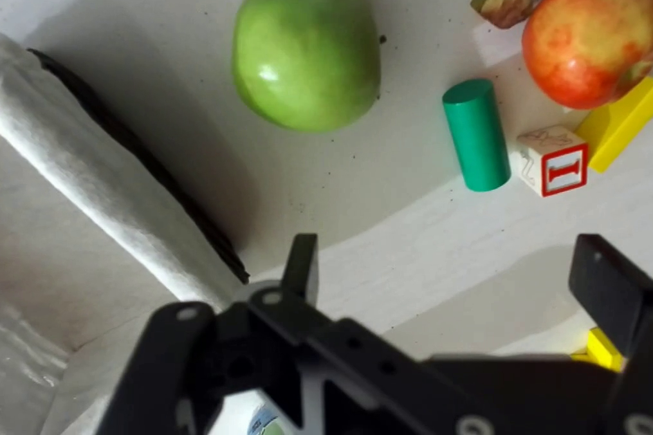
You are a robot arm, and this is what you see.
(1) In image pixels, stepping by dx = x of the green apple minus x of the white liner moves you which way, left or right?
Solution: right
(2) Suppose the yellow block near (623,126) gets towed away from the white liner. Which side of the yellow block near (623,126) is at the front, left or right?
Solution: right
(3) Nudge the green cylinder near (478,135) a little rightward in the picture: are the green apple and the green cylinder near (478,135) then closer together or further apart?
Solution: further apart
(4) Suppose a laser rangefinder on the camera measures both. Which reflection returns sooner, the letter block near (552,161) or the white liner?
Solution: the white liner
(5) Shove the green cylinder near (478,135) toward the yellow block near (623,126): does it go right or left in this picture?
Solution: right
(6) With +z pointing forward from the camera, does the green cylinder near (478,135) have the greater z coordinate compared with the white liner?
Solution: yes
